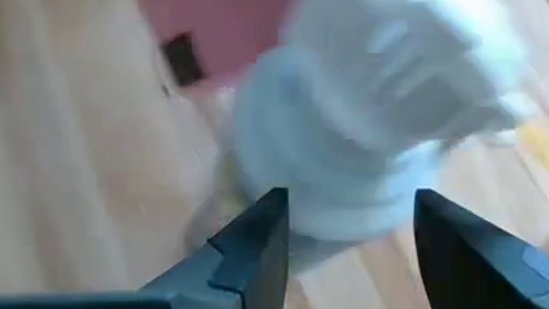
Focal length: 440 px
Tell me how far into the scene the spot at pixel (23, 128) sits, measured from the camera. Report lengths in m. It's roughly 0.266 metres from the lens.
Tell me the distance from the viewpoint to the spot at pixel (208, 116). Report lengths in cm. 29.5 centimetres from the camera.
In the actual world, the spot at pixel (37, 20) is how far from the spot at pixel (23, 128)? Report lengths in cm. 7.7 centimetres or so.
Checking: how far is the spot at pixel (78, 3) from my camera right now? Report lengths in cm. Looks like 30.5 centimetres.
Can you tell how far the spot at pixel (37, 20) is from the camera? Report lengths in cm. It's about 29.3 centimetres away.
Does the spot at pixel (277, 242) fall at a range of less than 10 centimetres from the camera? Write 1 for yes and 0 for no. 1
